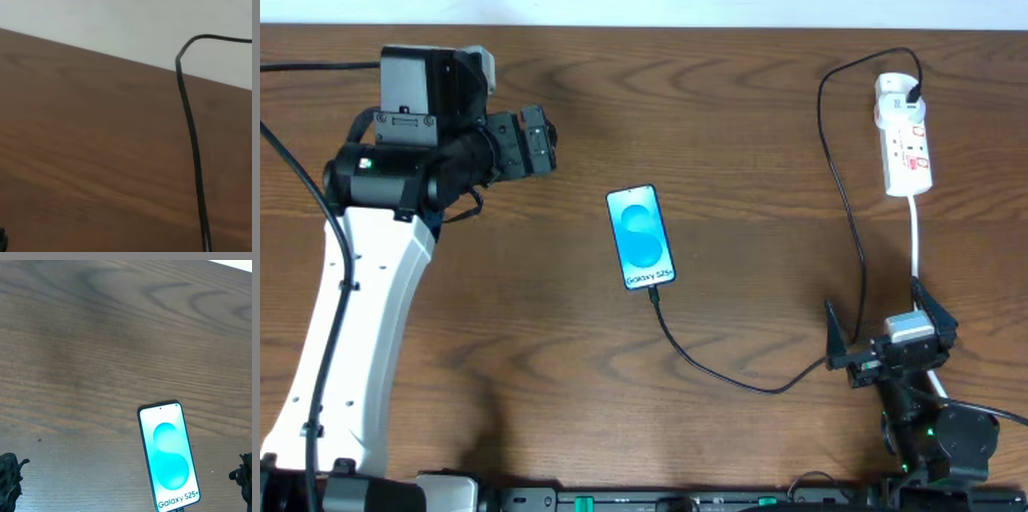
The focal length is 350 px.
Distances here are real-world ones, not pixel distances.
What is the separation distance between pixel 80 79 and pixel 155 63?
0.507 ft

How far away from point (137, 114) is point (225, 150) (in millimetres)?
128

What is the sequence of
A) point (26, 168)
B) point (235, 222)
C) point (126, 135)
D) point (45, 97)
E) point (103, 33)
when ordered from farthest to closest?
point (103, 33)
point (45, 97)
point (126, 135)
point (26, 168)
point (235, 222)

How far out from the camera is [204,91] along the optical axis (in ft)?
1.861

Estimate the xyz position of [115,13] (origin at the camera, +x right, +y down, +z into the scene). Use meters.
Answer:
(-0.017, -0.195, 0.600)

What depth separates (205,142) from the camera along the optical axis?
17.53 inches

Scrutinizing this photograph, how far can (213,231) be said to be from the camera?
12.70 inches

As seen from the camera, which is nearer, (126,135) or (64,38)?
(126,135)

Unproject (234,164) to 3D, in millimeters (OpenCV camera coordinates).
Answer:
(131, 46, 410)

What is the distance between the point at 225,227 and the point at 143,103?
0.759ft

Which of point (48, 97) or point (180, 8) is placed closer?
point (48, 97)

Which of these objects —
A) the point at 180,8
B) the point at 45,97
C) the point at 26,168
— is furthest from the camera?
the point at 180,8

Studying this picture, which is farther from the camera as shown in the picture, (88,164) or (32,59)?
(32,59)

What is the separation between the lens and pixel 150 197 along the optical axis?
350 millimetres

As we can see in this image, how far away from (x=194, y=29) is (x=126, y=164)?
300 millimetres

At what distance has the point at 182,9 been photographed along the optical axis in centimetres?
56.5

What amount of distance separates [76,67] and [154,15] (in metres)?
0.158

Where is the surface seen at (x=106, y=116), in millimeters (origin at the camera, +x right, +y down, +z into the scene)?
(-24, -13, 465)

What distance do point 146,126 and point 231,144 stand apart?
11.3 cm

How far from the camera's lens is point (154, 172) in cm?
38.2

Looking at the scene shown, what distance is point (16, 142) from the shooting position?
1.302 ft

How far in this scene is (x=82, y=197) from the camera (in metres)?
0.340

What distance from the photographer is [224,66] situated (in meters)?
0.591
